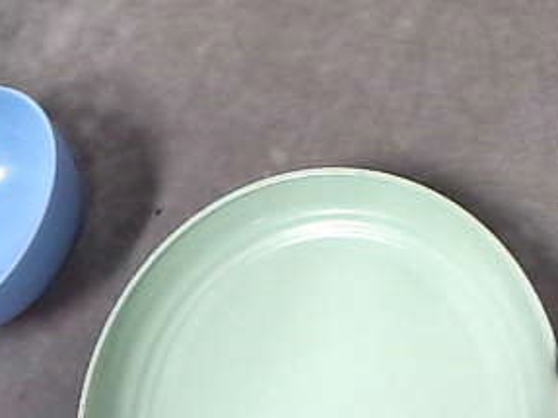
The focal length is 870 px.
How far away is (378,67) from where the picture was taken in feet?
1.406

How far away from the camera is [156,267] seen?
0.388 metres

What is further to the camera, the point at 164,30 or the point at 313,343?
the point at 164,30

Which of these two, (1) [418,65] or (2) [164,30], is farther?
(2) [164,30]

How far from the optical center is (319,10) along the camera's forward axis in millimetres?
457

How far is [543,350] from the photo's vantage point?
0.317 metres

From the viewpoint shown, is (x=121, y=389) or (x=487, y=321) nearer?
(x=487, y=321)

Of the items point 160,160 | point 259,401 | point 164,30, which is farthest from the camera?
point 164,30

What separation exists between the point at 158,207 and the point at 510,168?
0.175 m

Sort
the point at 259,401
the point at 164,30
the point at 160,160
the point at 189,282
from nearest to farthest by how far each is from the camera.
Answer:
the point at 259,401 < the point at 189,282 < the point at 160,160 < the point at 164,30

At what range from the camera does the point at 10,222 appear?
1.567 feet

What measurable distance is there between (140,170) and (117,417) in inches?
5.24

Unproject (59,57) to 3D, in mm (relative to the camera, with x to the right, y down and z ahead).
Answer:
(-135, -93, 527)

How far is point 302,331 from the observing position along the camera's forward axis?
0.381 metres

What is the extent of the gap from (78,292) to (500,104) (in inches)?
8.88

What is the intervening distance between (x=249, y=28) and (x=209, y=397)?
20.1cm

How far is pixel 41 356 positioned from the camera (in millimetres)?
438

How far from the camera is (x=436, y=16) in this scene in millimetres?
427

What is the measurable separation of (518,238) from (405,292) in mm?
51

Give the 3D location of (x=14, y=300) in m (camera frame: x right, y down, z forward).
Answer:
(-0.125, 0.043, 0.414)

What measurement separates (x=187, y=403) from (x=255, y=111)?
149 mm

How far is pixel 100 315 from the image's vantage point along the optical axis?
434mm

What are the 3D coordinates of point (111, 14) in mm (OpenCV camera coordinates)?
(-102, -119, 524)
